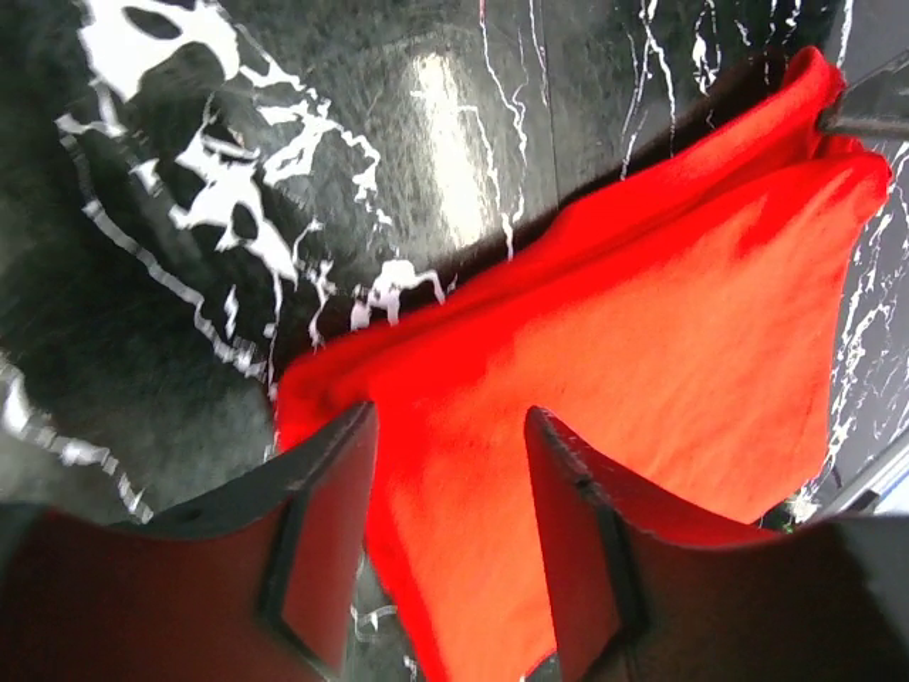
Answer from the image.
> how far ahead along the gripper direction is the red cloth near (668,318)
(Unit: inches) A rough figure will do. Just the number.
2
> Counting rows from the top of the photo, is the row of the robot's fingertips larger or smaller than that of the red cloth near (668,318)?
larger
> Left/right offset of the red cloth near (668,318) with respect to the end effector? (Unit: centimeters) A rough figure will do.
8 to the right
